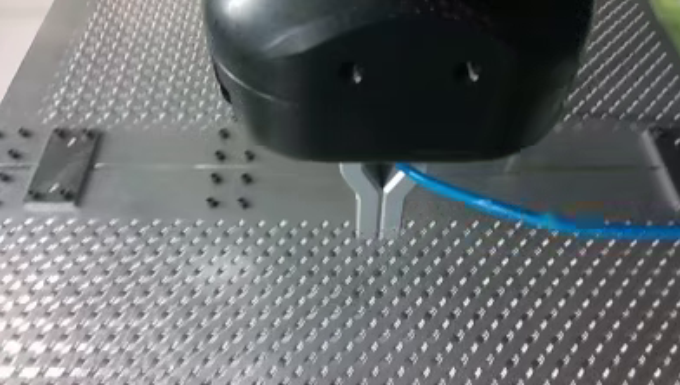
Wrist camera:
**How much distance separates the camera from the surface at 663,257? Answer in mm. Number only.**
471

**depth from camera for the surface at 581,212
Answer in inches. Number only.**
19.7

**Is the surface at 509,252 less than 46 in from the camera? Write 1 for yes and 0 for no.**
1

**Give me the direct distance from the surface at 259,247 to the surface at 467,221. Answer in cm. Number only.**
19.5

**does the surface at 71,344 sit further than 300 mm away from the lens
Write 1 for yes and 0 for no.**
1

